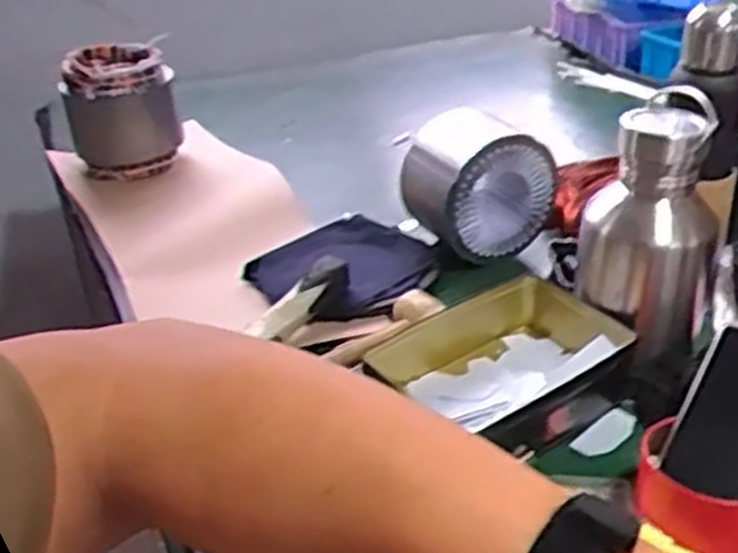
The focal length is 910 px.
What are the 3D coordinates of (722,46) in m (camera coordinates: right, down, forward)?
(0.338, -0.221, 0.856)

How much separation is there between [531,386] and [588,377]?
0.260 feet

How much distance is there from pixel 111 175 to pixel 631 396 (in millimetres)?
831

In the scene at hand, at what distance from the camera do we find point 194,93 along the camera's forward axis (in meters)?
1.722

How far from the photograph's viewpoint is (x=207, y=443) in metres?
0.306

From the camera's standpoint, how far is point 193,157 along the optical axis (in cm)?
134.5

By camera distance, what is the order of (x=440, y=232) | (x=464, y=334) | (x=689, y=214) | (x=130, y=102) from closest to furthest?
(x=689, y=214), (x=464, y=334), (x=440, y=232), (x=130, y=102)

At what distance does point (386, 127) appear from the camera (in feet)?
5.302

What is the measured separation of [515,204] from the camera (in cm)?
103.1

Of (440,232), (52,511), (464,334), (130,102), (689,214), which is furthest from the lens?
(130,102)

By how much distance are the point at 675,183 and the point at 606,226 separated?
0.070 metres

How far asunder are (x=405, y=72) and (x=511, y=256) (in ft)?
2.332

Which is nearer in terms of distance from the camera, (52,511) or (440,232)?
(52,511)

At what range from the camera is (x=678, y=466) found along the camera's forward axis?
0.673m

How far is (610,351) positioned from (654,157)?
173 millimetres

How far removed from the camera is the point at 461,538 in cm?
28.3

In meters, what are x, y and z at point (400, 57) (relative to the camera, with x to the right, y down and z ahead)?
(0.059, -0.408, 1.685)

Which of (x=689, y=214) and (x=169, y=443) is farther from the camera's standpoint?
(x=689, y=214)

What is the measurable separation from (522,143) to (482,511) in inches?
29.52

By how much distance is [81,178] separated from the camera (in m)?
1.325

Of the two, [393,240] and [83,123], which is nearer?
[393,240]

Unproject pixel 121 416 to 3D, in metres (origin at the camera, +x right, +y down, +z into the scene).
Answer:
(-0.083, 0.047, 0.308)

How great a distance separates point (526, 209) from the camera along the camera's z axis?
104.0 centimetres
